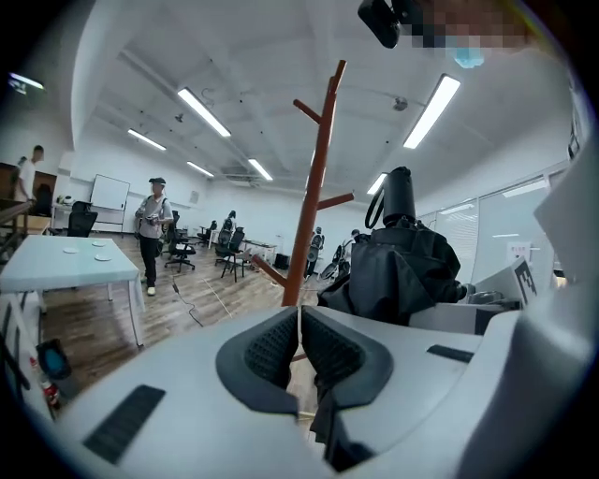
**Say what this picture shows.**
It shows a gripper's fisheye view of a peg stand and a black bag in an office with tables, chairs and people.

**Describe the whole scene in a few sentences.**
A wide-angle view from a gripper shows a bright, open office with wooden flooring, white walls and strip lights on the ceiling. A reddish-brown wooden stand with short pegs rises just beyond the gripper's dark pads, next to a black bag with a black cylindrical object above it. A person in a cap stands near a white table on the left, with black office chairs further back.

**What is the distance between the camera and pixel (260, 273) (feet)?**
13.6

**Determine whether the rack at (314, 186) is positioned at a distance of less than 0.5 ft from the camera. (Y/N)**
N

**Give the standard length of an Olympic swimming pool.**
An Olympic swimming pool is 50 metres long.

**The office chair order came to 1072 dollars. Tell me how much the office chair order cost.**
The office chair order cost 1072 dollars.

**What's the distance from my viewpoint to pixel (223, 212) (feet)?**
19.7

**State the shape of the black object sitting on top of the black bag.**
Roughly cylindrical.

